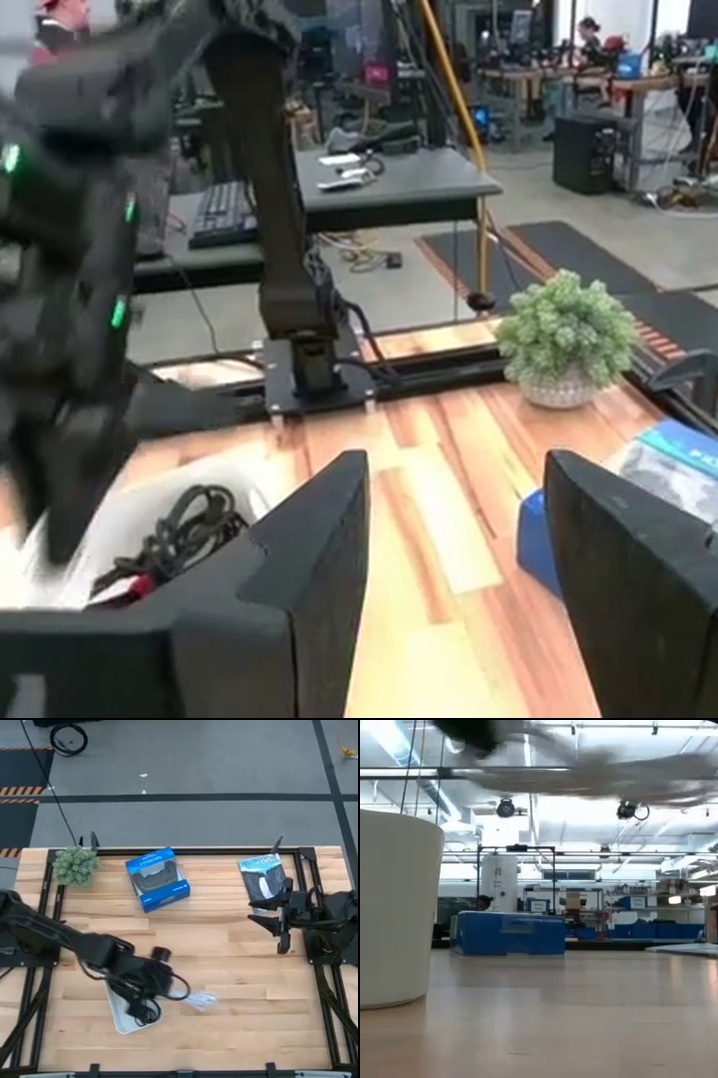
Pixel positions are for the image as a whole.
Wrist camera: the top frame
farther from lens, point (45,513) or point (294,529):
Point (45,513)
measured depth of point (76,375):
333 millimetres
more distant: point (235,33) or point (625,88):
Point (625,88)
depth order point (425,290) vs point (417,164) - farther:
Point (425,290)
